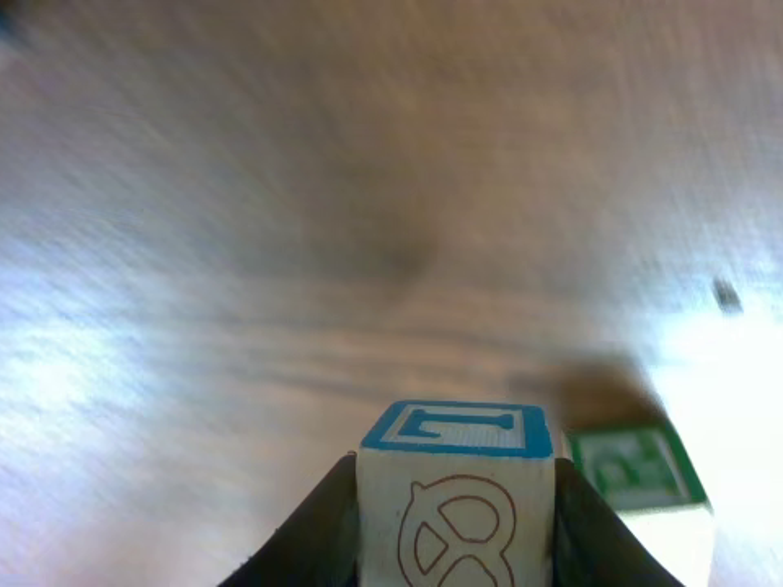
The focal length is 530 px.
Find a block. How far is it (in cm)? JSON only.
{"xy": [454, 465], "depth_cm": 7.6}
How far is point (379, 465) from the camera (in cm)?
7.8
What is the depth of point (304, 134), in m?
0.112
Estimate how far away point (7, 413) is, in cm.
15.1
